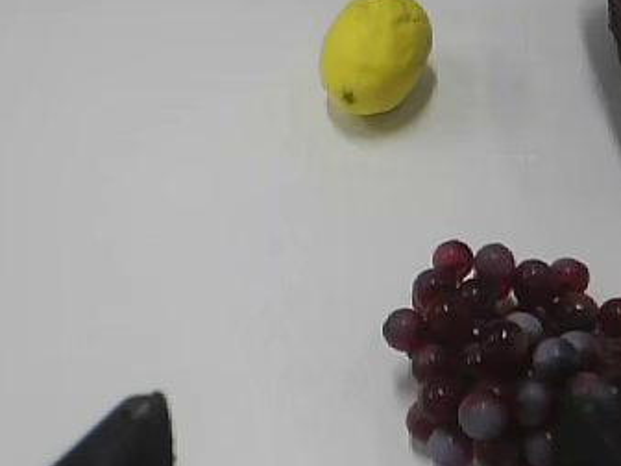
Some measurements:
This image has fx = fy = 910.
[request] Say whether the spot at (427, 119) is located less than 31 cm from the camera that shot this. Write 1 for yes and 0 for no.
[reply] 0
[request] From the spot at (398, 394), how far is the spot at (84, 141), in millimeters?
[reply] 250 mm.
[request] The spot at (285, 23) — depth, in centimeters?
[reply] 59.2 cm.
